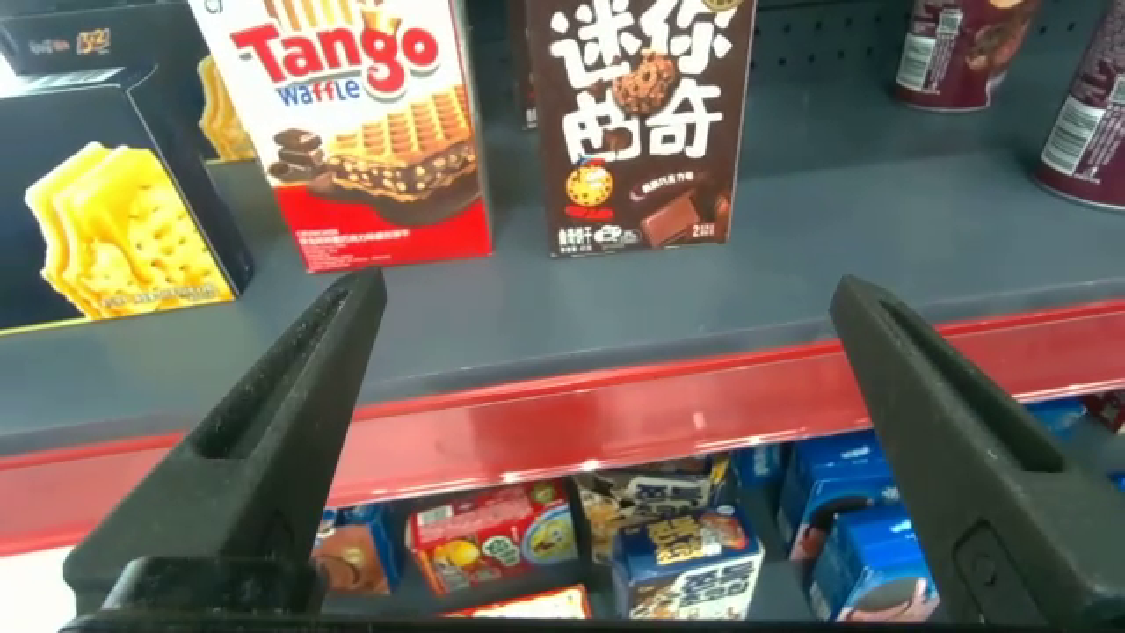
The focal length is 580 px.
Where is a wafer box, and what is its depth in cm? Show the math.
Location: (361, 122)
Edge pixels: (249, 137), (477, 114)
Span in the image = sqrt((477 - 249)^2 + (137 - 114)^2) = 229 px
Actual span ≈ 10.2 cm
Distance = focal length * actual span / span in the image = 580 * 10.2 / 229 = 25.8 cm
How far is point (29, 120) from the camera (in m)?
0.220
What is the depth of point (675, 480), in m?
0.497
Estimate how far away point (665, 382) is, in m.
0.235
